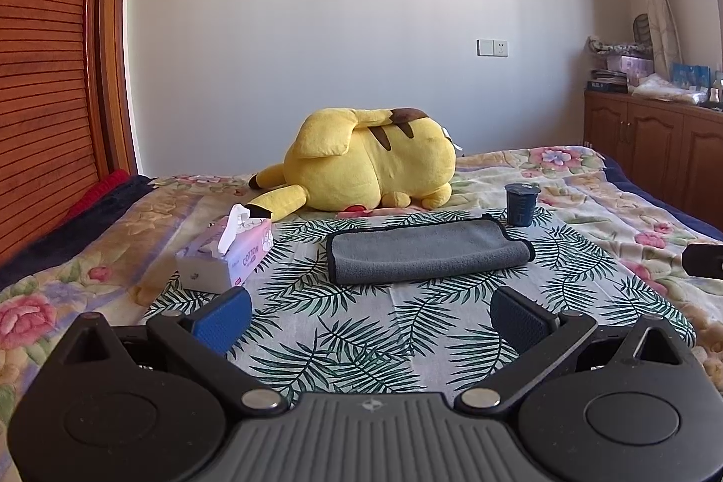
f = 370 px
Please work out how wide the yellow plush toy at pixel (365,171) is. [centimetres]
21.5 cm
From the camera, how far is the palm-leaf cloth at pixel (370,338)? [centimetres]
37.5 cm
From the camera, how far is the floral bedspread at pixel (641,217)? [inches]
27.0 in
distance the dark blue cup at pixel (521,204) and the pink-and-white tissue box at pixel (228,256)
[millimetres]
488 mm
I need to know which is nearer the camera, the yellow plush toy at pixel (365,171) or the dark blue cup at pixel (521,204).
the dark blue cup
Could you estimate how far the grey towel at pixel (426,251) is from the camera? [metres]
0.545 m
